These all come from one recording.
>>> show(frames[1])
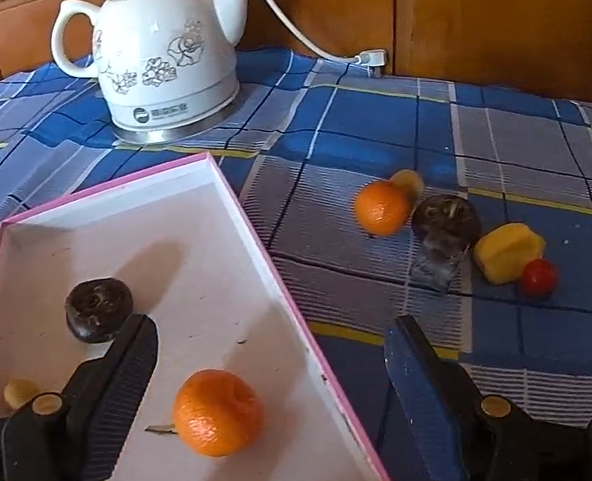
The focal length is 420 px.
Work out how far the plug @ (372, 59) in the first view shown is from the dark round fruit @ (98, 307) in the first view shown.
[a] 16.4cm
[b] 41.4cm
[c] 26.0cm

[b]

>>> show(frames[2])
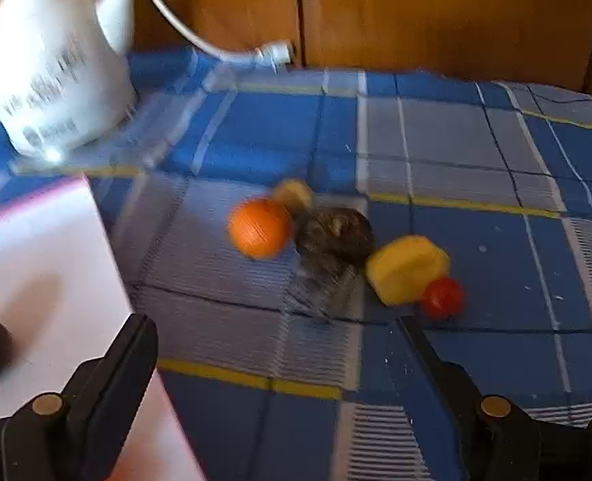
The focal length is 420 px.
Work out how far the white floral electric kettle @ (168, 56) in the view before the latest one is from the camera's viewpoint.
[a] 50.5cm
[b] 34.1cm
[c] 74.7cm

[b]

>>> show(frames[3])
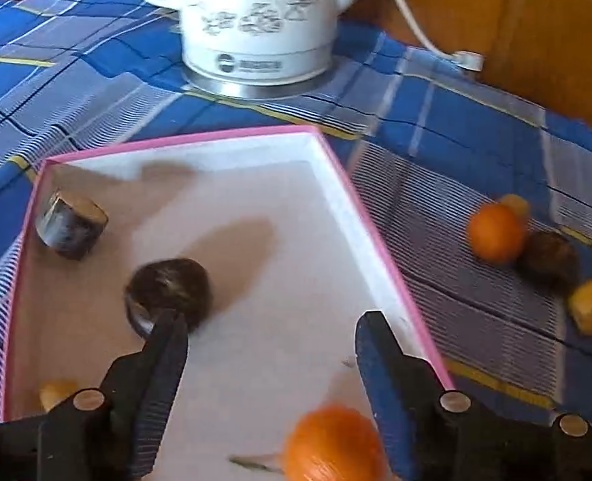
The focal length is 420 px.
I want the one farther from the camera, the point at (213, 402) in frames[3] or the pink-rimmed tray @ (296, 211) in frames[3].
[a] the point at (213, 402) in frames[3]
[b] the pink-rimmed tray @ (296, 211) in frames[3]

[b]

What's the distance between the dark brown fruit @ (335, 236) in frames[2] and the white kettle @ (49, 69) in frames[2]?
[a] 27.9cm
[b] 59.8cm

[a]

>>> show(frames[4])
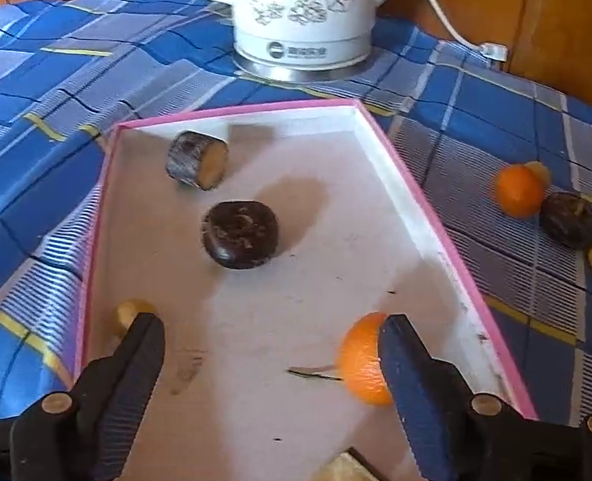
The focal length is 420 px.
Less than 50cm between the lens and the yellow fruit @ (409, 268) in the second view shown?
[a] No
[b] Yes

[b]

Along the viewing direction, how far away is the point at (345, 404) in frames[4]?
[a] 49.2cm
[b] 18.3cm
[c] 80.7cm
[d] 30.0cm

[b]

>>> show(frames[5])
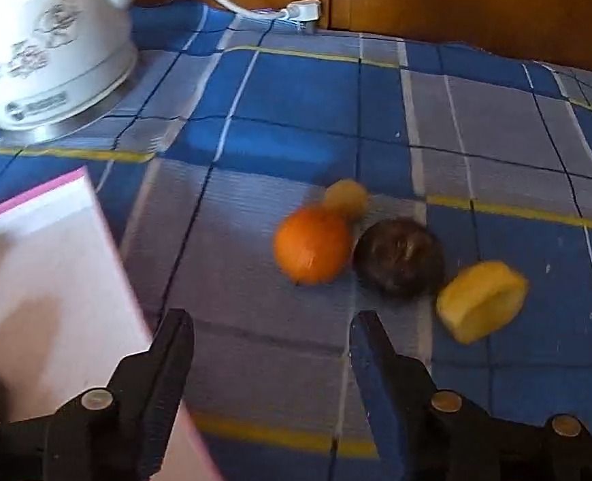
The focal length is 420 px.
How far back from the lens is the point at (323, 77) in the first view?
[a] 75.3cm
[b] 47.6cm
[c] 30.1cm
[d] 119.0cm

[b]

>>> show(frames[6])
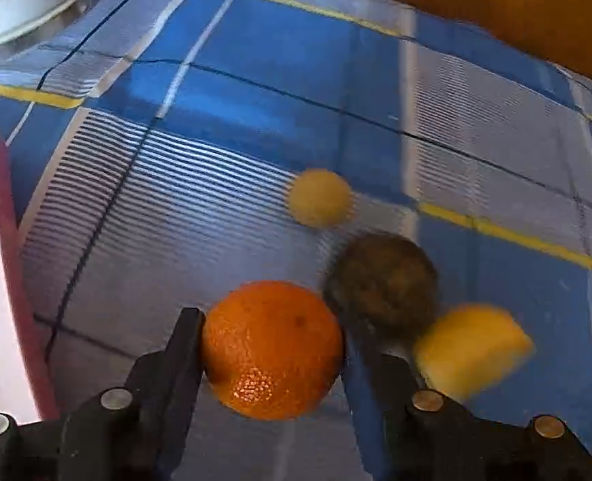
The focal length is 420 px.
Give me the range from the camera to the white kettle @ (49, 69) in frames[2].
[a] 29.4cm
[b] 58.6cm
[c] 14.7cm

[a]

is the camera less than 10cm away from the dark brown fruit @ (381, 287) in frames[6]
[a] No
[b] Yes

[a]

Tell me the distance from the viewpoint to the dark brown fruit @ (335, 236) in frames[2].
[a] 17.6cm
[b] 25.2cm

[b]

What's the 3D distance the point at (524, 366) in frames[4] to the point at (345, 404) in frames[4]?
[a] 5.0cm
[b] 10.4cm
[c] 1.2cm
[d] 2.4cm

[b]

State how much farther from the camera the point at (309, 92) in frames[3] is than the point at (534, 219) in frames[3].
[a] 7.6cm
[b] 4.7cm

[a]

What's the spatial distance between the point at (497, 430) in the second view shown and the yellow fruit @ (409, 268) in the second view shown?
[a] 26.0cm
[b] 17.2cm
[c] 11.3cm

[b]

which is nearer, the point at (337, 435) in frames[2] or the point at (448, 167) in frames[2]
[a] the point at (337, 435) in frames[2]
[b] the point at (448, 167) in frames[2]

[a]

